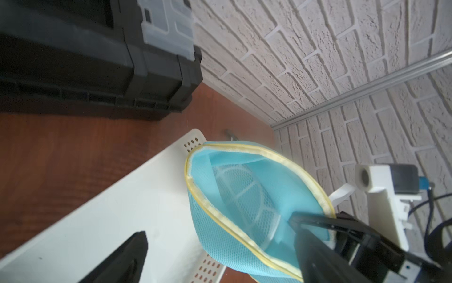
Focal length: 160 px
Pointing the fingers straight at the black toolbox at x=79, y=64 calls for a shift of sixteen centimetres left and eight centimetres up.
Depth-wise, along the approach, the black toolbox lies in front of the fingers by thirteen centimetres.
